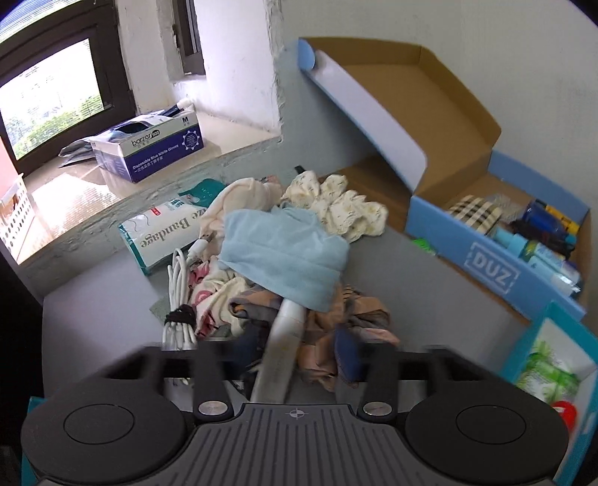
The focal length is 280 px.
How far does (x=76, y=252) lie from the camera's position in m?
0.278

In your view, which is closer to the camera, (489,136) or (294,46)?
(294,46)

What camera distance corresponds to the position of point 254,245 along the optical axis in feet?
0.623

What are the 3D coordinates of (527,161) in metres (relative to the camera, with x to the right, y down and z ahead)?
(0.607, -0.263, 0.516)

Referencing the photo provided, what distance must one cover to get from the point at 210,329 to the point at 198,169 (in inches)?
9.48

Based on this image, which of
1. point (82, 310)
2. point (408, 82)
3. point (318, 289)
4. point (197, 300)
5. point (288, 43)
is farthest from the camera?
point (408, 82)

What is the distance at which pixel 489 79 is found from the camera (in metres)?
0.480

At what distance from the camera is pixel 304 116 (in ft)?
1.283

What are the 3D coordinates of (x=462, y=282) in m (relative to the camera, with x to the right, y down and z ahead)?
(0.157, 0.020, 0.234)

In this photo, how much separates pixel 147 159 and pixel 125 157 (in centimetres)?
3.4

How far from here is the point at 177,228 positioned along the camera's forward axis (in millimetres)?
265

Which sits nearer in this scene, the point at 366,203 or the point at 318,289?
the point at 318,289

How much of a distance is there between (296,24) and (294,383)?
0.431m

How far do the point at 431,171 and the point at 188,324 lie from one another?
337mm

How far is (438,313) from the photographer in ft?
0.699

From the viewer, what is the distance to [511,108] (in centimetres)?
47.8

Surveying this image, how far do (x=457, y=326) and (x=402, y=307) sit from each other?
0.169 feet

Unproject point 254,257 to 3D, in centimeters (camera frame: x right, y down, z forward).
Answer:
(-2.9, -0.2, 18.8)

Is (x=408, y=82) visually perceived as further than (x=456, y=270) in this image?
Yes

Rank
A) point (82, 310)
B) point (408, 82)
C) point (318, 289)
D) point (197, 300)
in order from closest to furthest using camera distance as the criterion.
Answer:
point (318, 289)
point (197, 300)
point (82, 310)
point (408, 82)

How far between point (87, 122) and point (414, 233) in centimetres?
120.7

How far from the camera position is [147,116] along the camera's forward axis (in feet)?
1.430

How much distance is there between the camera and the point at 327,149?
1.467 ft
